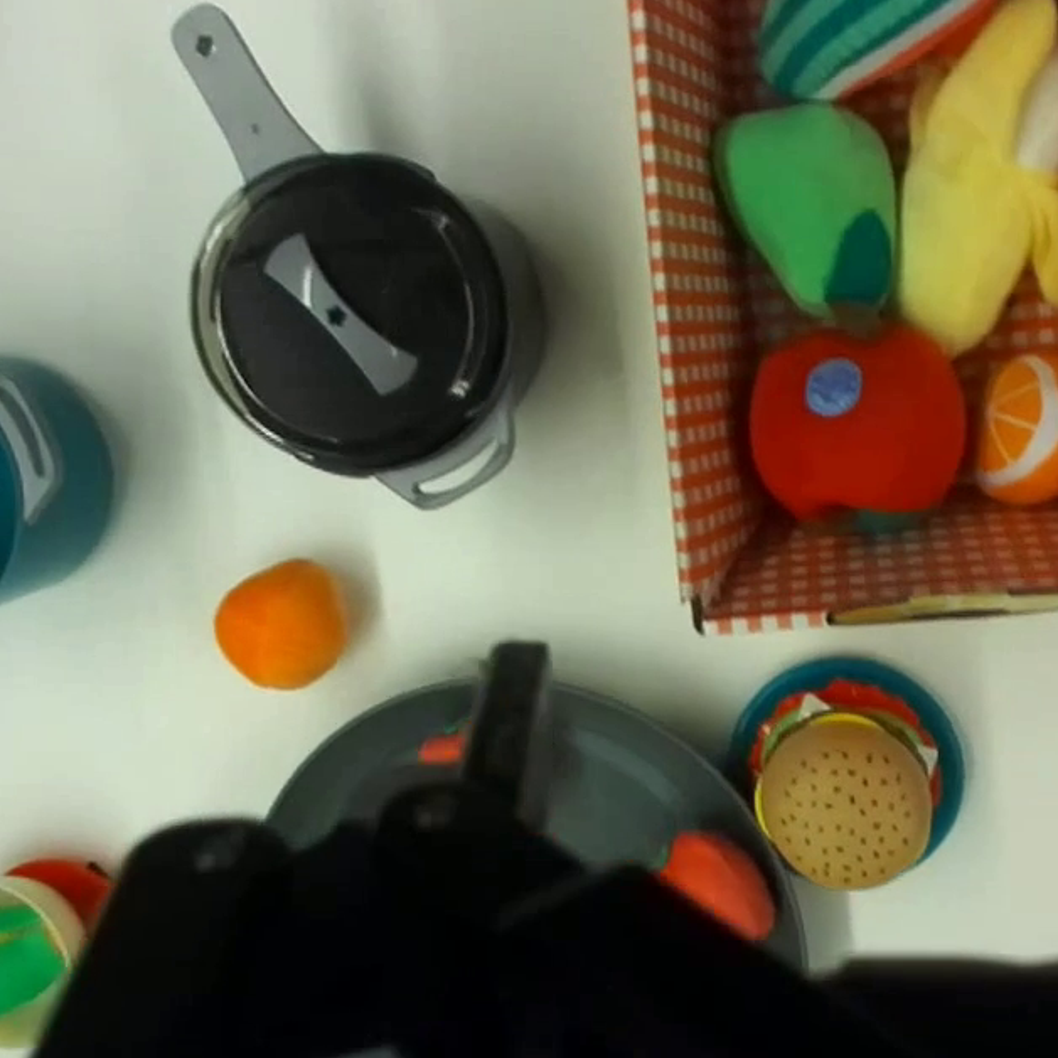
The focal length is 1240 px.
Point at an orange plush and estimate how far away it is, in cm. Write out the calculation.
Location: (282, 625)
Edge pixels: (224, 658), (349, 596)
Size in pixels = sqrt((349 - 224)^2 + (658 - 596)^2) = 140 px
Real size ≈ 6.0 cm
Distance = focal length * real size / size in pixels = 1240 * 6.0 / 140 = 53.1 cm
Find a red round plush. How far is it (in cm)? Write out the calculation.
Location: (858, 423)
Edge pixels: (746, 428), (968, 415)
Size in pixels = sqrt((968 - 746)^2 + (428 - 415)^2) = 222 px
Real size ≈ 8.1 cm
Distance = focal length * real size / size in pixels = 1240 * 8.1 / 222 = 45.2 cm
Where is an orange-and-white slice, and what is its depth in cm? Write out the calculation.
Location: (1038, 427)
Edge pixels: (1030, 505), (1048, 353)
Size in pixels = sqrt((1048 - 1030)^2 + (505 - 353)^2) = 153 px
Real size ≈ 5.8 cm
Distance = focal length * real size / size in pixels = 1240 * 5.8 / 153 = 47.0 cm
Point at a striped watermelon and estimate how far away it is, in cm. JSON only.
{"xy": [902, 0], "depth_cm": 38.6}
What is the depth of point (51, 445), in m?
0.49
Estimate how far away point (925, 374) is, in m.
0.44
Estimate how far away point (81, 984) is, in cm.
9.3
